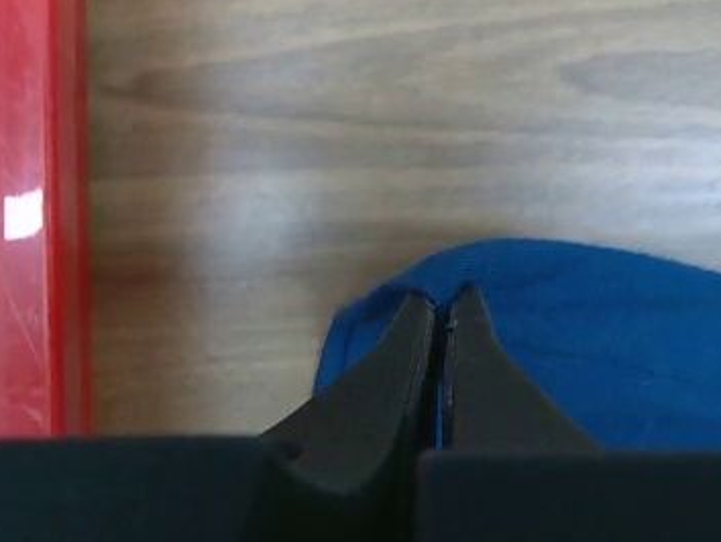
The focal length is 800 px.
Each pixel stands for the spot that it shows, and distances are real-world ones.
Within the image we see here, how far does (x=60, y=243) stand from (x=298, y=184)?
8.5 cm

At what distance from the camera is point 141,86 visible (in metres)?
0.219

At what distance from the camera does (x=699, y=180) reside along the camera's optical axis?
8.81 inches

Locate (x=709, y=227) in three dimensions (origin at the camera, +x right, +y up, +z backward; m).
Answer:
(0.104, 0.013, -0.225)

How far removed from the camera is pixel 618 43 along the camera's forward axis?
0.219 meters

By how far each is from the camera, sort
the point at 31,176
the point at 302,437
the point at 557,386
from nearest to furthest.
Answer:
1. the point at 302,437
2. the point at 31,176
3. the point at 557,386

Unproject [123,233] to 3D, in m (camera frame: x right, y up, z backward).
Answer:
(-0.062, 0.011, -0.223)

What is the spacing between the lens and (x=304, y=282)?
22.6 cm

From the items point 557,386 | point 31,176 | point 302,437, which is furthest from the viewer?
point 557,386

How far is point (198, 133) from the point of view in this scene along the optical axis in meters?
0.220

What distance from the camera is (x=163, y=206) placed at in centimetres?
22.3

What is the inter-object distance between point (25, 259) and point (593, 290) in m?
0.138

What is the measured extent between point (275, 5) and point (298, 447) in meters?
0.165

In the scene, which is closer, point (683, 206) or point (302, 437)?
point (302, 437)

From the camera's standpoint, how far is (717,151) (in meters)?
0.223

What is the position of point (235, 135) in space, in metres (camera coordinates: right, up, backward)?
(-0.033, 0.037, -0.221)

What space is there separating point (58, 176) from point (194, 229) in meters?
0.079

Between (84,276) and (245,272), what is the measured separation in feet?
0.131

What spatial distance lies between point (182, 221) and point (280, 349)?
0.044 meters

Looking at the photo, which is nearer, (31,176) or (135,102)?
(31,176)

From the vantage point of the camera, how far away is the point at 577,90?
0.220 meters

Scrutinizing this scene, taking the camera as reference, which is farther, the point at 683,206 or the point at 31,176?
the point at 683,206

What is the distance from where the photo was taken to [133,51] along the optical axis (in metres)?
0.218
